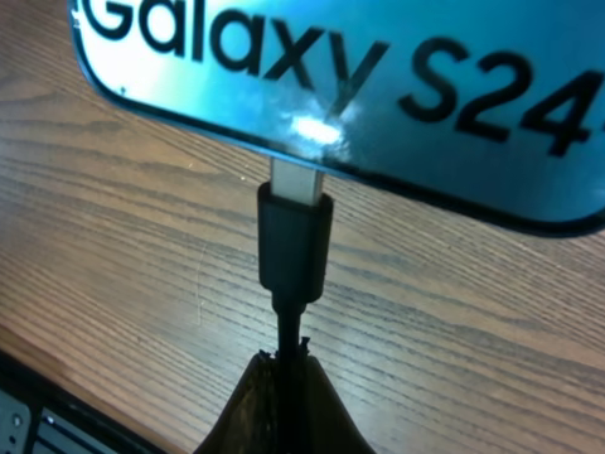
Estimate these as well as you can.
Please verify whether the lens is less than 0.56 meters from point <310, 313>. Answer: Yes.
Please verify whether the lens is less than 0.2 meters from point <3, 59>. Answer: No.
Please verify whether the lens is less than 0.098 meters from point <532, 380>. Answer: No.
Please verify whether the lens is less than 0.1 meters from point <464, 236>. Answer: No.
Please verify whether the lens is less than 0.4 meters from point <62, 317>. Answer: Yes.
